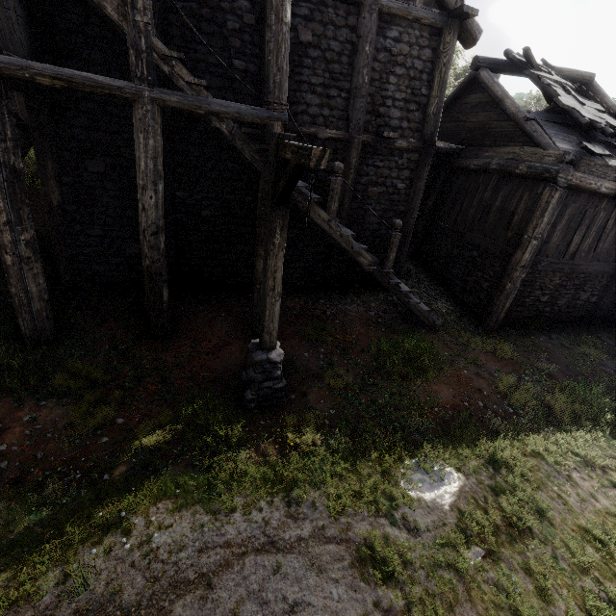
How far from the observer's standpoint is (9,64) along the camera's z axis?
4.72 meters

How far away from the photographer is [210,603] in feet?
11.1

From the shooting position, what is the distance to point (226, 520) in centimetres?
415

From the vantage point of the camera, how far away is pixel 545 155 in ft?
29.8

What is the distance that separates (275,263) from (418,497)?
4.34 metres

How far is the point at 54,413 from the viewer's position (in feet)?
17.3

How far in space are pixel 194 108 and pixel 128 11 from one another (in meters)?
1.49

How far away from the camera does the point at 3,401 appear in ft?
17.3

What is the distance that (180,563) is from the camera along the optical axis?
364 cm

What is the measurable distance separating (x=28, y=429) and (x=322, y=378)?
17.6 feet

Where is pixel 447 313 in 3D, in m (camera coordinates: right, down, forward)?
(4.82, 0.18, 10.67)

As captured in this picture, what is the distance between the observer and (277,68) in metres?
5.70

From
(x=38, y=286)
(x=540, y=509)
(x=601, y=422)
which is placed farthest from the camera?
(x=601, y=422)

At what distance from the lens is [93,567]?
11.3 feet

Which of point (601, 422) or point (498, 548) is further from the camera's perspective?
point (601, 422)

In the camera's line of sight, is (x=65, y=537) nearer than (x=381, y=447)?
Yes

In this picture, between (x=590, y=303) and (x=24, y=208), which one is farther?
(x=590, y=303)

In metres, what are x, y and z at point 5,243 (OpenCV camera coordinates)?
(-5.57, -1.18, 5.67)

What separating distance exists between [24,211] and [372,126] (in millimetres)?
8352

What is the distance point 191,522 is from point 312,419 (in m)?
2.55

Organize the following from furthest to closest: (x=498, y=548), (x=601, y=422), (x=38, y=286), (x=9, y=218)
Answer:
(x=601, y=422) > (x=38, y=286) > (x=9, y=218) > (x=498, y=548)

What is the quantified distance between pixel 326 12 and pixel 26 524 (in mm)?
11025

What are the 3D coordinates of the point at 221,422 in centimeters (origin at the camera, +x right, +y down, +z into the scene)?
(-154, 203, 549)
